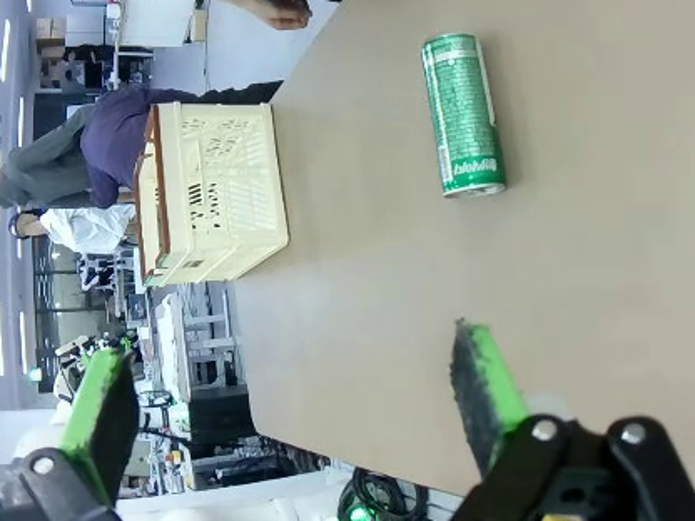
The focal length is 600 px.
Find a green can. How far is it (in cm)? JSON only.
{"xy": [456, 75], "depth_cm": 46.7}
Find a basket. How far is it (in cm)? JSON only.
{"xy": [207, 174], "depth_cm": 95.7}
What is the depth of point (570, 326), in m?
0.41
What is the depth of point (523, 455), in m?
0.09
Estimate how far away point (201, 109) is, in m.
0.98
